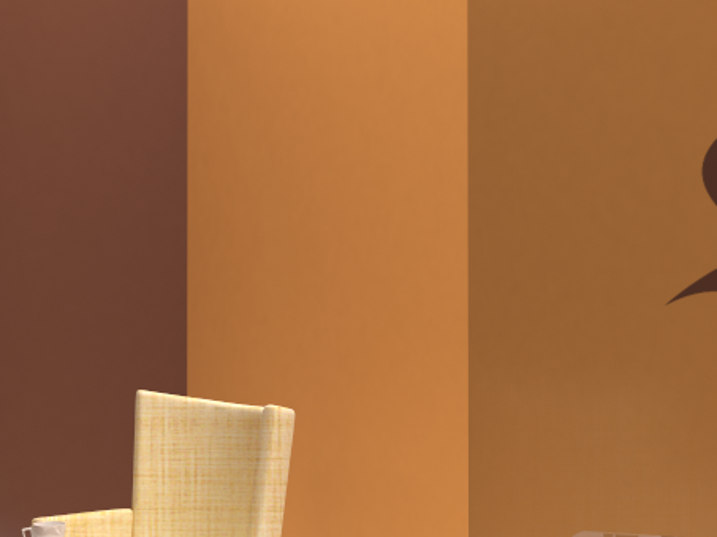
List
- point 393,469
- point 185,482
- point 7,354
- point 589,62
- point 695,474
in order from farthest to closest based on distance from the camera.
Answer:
1. point 7,354
2. point 393,469
3. point 185,482
4. point 589,62
5. point 695,474

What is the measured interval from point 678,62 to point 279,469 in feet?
4.64

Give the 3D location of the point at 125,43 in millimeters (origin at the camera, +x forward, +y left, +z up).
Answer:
(5106, 854, 826)

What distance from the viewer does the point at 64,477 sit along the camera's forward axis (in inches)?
193

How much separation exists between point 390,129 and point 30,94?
1354 millimetres

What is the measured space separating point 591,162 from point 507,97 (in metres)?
0.37

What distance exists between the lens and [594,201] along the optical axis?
3.72 m

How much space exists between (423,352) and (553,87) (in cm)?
90

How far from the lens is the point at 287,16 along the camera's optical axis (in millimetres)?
4785

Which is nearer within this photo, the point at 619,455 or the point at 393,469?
the point at 619,455

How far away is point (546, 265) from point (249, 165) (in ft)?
4.79

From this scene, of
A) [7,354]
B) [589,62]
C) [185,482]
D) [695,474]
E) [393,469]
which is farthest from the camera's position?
[7,354]

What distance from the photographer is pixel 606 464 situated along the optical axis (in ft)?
12.1

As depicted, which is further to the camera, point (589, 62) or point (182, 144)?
point (182, 144)

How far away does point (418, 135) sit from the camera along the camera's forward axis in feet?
14.0

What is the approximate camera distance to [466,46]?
13.5 ft

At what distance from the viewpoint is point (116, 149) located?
5073 mm

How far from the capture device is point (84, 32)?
500cm

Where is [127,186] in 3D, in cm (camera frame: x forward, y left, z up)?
(510, 85, 30)

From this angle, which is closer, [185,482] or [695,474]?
[695,474]

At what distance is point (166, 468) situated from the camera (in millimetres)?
4042

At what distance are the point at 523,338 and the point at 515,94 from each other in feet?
2.22

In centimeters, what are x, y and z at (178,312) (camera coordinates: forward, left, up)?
(523, 68, -17)
